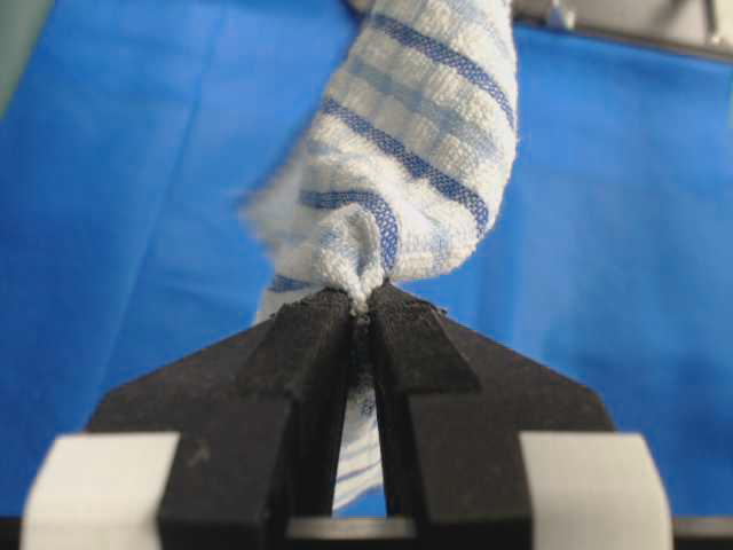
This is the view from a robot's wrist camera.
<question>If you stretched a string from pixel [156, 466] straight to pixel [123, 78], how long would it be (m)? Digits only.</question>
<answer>0.657</answer>
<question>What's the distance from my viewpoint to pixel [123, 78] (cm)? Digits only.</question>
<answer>67.1</answer>
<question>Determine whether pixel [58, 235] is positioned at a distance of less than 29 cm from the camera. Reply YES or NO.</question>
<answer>NO</answer>
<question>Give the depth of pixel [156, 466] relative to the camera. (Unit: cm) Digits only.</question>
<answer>7.5</answer>
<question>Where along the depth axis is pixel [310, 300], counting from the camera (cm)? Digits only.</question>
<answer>14.2</answer>
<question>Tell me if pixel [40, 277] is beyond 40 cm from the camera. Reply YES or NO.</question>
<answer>YES</answer>
